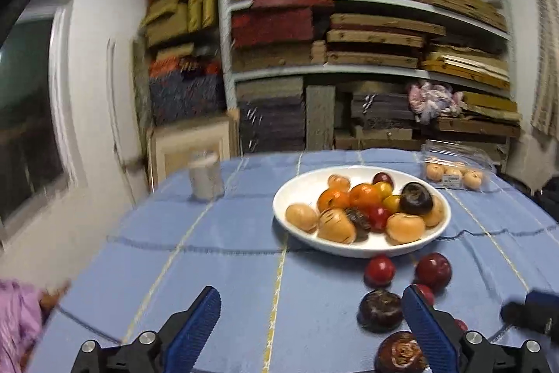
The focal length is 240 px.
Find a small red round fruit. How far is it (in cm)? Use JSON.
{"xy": [380, 270], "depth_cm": 22.7}
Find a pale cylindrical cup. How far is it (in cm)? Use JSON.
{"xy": [204, 178], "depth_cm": 40.8}
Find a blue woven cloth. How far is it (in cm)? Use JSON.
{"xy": [218, 268], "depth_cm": 27.2}
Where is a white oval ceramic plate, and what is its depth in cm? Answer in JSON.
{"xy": [295, 229], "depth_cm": 27.2}
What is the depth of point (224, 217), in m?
0.379
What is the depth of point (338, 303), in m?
0.224
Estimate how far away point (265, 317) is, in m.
0.212
